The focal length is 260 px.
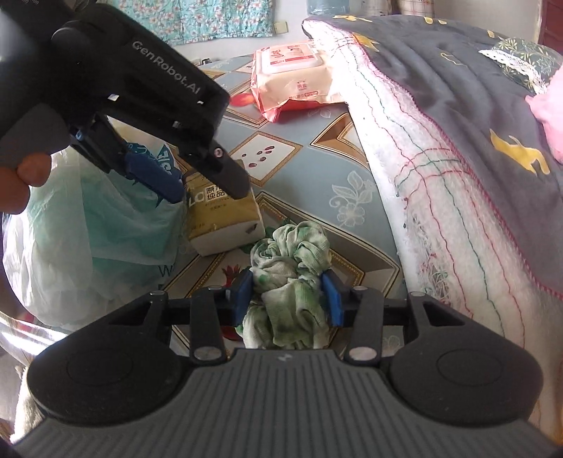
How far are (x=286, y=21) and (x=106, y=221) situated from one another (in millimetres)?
1773

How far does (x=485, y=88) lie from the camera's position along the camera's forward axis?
23.5cm

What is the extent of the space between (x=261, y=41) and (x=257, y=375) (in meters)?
1.884

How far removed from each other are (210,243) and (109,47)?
0.140m

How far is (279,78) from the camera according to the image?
0.910ft

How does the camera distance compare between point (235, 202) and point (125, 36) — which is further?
point (235, 202)

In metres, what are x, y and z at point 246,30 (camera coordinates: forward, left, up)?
(1.406, 0.262, 1.215)

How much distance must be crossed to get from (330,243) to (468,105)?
0.680 feet

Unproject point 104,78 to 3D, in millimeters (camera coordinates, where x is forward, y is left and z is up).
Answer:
(79, 76, 57)

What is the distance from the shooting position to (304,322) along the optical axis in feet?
0.363

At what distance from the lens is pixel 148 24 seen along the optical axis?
1245mm

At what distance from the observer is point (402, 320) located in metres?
0.083

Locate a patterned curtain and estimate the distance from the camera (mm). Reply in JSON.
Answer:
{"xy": [197, 17], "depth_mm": 1294}

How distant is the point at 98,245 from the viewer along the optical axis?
14.7cm

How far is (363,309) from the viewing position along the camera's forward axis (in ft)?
0.261

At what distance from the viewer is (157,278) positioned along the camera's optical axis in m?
0.184

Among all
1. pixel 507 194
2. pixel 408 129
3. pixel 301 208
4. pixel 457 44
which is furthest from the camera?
pixel 457 44

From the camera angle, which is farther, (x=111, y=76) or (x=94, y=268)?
(x=94, y=268)

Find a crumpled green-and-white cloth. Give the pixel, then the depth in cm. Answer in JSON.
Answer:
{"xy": [291, 278], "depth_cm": 12.3}
